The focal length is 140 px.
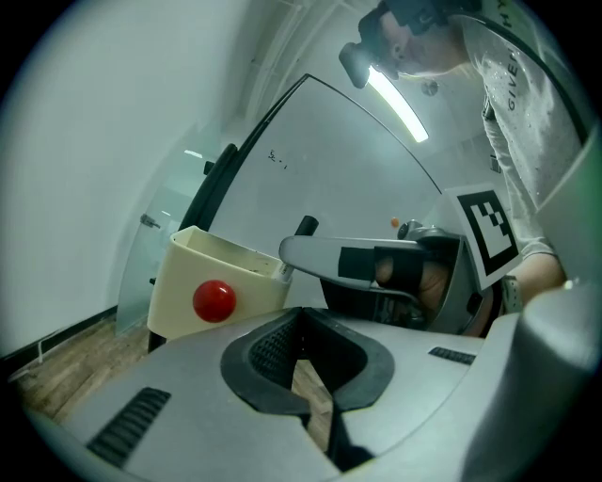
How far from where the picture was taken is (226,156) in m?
0.221

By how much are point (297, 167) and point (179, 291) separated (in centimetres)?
29.9

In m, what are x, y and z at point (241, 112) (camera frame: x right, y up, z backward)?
(-1.134, 2.404, -2.027)

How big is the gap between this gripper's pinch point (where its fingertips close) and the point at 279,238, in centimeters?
15.6

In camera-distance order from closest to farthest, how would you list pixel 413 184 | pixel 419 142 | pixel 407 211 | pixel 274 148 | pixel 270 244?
pixel 270 244 < pixel 274 148 < pixel 407 211 < pixel 413 184 < pixel 419 142

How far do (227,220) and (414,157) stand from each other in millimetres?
1067

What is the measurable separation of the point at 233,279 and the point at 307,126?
16.42 inches

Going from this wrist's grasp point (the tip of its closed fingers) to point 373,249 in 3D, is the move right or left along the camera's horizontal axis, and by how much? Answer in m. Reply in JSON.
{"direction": "right", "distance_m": 0.037}

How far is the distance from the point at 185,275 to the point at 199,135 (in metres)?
2.227

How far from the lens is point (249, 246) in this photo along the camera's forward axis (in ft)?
0.733

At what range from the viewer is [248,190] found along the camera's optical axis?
9.36 inches

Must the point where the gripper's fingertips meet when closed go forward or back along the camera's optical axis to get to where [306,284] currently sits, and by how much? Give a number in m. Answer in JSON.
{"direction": "forward", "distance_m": 0.144}

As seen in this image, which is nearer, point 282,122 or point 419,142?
point 282,122

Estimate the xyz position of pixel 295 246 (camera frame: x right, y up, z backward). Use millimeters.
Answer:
(-4, -5, -108)

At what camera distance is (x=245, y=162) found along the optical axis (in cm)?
24.3

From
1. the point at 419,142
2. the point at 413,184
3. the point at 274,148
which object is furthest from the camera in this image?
the point at 419,142

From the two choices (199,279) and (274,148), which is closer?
(199,279)

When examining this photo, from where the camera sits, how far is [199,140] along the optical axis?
137.7cm

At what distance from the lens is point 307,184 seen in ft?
0.961

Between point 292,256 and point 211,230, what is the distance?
0.166 meters

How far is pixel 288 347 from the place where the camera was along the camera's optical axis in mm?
82

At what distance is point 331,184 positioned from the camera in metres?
0.324

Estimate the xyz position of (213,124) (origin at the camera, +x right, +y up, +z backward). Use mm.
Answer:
(-1282, 1671, -1526)

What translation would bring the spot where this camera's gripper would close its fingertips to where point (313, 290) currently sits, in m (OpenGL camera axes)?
(0.015, -0.043, -0.149)

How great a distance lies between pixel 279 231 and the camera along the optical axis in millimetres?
251

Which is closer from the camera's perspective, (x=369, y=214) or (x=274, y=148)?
(x=274, y=148)

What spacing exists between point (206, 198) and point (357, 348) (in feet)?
0.852
